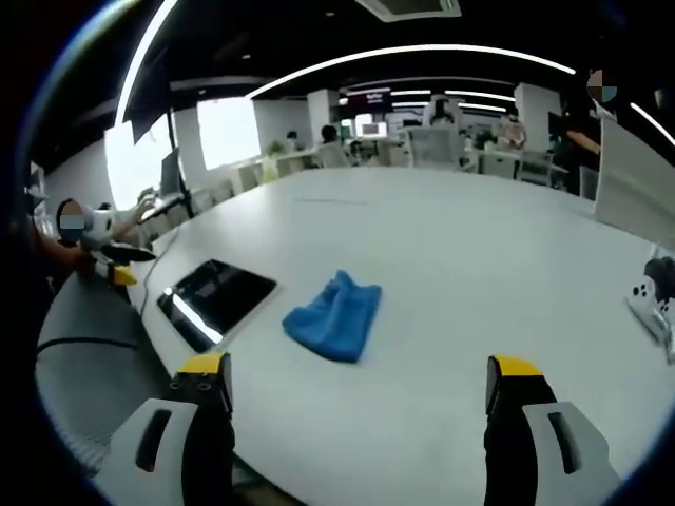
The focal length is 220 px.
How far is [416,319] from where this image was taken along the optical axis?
0.233 metres

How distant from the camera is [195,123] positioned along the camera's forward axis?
10.488 ft

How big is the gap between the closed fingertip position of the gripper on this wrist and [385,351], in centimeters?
8.8

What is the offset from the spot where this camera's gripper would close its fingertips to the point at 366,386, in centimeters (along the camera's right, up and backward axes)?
(0.5, -5.9, -4.6)

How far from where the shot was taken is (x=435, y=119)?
1.983m

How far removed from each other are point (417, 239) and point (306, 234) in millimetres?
224

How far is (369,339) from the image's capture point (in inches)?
8.62

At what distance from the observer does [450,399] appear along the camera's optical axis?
0.148 m

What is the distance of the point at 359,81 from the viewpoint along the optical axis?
430.1cm

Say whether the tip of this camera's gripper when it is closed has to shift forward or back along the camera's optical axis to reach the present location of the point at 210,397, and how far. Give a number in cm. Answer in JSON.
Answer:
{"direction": "back", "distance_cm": 7.0}

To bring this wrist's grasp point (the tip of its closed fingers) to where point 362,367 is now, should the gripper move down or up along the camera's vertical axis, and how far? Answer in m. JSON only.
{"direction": "down", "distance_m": 0.048}

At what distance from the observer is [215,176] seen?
3955mm

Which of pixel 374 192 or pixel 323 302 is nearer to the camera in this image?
pixel 323 302

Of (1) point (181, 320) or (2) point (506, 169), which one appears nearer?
(1) point (181, 320)

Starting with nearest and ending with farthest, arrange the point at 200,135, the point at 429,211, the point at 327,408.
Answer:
the point at 327,408, the point at 429,211, the point at 200,135

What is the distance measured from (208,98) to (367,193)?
5247mm

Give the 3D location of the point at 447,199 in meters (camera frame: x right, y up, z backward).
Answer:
(0.283, 0.164, -0.573)

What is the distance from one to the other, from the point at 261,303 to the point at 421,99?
5960 millimetres

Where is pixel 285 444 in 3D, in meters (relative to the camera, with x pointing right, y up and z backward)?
(-0.051, -0.152, -0.128)

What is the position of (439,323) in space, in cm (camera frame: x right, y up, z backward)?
(10.1, -7.2, -22.4)

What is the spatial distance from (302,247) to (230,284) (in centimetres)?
15.1

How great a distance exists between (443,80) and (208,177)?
5660mm

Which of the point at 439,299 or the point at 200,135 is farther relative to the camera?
the point at 200,135

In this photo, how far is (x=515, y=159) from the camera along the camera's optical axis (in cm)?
193.9

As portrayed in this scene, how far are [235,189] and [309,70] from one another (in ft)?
10.557

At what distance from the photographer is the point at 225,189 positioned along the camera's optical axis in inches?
156.50

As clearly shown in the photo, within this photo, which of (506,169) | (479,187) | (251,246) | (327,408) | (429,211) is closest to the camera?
(327,408)
